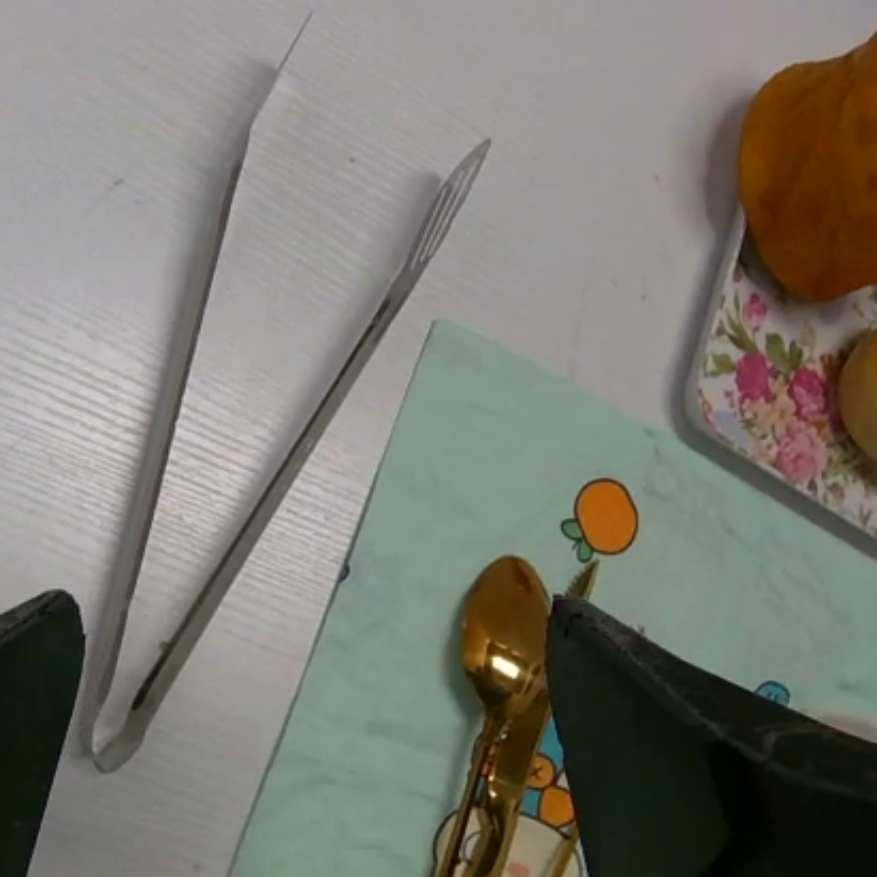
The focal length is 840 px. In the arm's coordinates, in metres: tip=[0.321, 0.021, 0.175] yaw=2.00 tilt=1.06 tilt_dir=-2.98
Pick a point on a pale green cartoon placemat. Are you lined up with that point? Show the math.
Pale green cartoon placemat: pixel (506, 459)
Where the gripper would land if lowered vertically: (137, 614)
Offset right in the image ≈ 0.153 m
Offset up in the image ≈ 0.065 m
Image right, in the arm's axes = (cos(yaw), sin(yaw)) = (cos(2.00), sin(2.00)) = (-0.416, 0.909)
Image up, in the arm's axes = (-sin(yaw), cos(yaw)) = (-0.909, -0.416)
Move = offset right × image right + offset up × image up = 0.153 × (-0.416, 0.909) + 0.065 × (-0.909, -0.416) = (-0.123, 0.112) m
Target = tip + move = (0.321, 0.021) + (-0.123, 0.112) = (0.198, 0.133) m
Distance to move = √((-0.123)² + 0.112²) = 0.166 m
Lined up (within 0.02 m)? 0.166 ≥ 0.02, so no
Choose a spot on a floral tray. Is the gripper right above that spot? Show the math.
Floral tray: pixel (771, 351)
Where the gripper would land if lowered vertically: (137, 614)
Offset right in the image ≈ 0.311 m
Offset up in the image ≈ 0.132 m
Image right, in the arm's axes = (cos(yaw), sin(yaw)) = (cos(2.00), sin(2.00)) = (-0.416, 0.909)
Image up, in the arm's axes = (-sin(yaw), cos(yaw)) = (-0.909, -0.416)
Move = offset right × image right + offset up × image up = 0.311 × (-0.416, 0.909) + 0.132 × (-0.909, -0.416) = (-0.249, 0.228) m
Target = tip + move = (0.321, 0.021) + (-0.249, 0.228) = (0.072, 0.249) m
Distance to move = √((-0.249)² + 0.228²) = 0.338 m
Lined up (within 0.02 m)? 0.338 ≥ 0.02, so no
